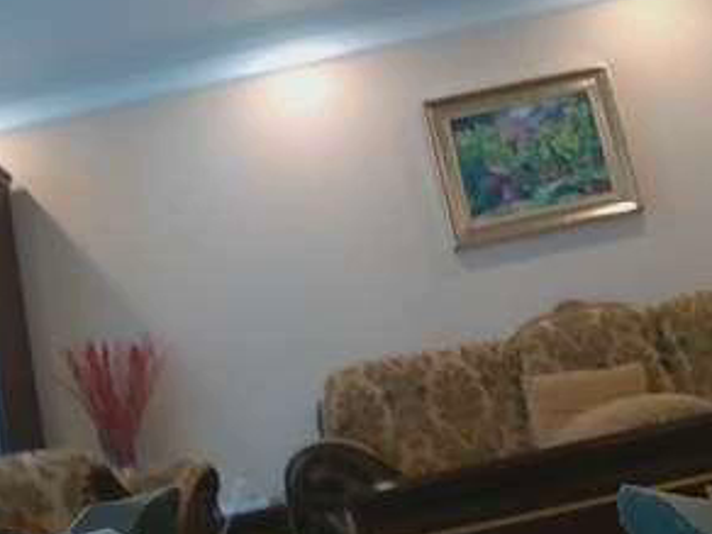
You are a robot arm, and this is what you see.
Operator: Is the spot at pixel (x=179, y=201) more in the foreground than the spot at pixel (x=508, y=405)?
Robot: no
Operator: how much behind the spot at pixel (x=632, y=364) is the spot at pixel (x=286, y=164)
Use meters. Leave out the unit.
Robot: 0.59
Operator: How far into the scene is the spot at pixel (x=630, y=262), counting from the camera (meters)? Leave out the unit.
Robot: 3.97
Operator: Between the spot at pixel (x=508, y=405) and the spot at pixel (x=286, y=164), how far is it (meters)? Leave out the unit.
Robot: 1.42
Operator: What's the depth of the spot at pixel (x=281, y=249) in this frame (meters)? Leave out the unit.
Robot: 4.06
